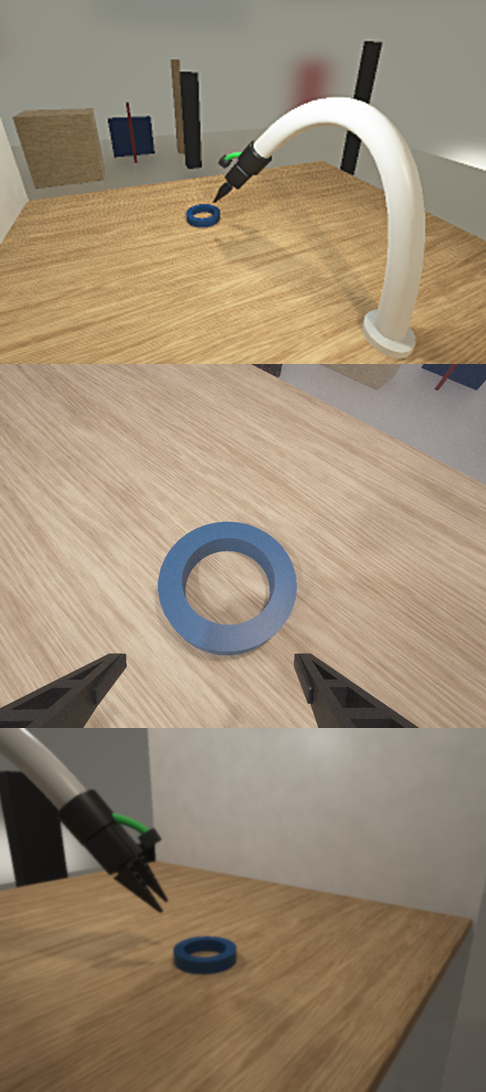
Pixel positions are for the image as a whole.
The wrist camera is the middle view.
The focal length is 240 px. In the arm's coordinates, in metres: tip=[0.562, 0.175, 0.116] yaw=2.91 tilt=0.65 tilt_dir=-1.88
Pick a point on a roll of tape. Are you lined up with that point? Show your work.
Roll of tape: at (209, 545)
Where the gripper would land if it went straight down: (215, 672)
Offset right in the picture ≈ -0.011 m
Offset up in the picture ≈ 0.102 m
Picture right, in the arm's axes = (cos(yaw), sin(yaw)) = (cos(2.91), sin(2.91)) = (-0.973, 0.230)
Picture up, in the arm's axes = (-sin(yaw), cos(yaw)) = (-0.230, -0.973)
Move = offset right × picture right + offset up × picture up = -0.011 × (-0.973, 0.230) + 0.102 × (-0.230, -0.973) = (-0.013, -0.102) m
Target = tip + move = (0.562, 0.175) + (-0.013, -0.102) = (0.549, 0.073) m
Distance to move = √((-0.013)² + (-0.102)²) = 0.103 m
Lined up (within 0.02 m)? 0.103 ≥ 0.02, so no
